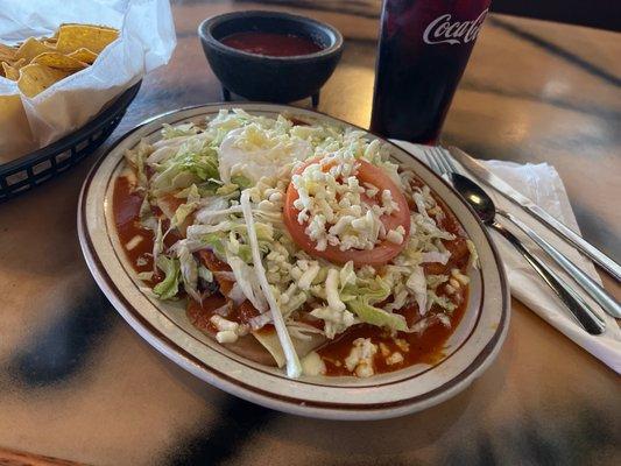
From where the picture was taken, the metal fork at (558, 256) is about 22.6 in away.
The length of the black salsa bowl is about 4.2 in.
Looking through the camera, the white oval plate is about 17.2 in away.
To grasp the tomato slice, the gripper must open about 3.0 in.
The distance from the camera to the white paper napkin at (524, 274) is 22.1 in.
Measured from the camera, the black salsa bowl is 25.3 in away.
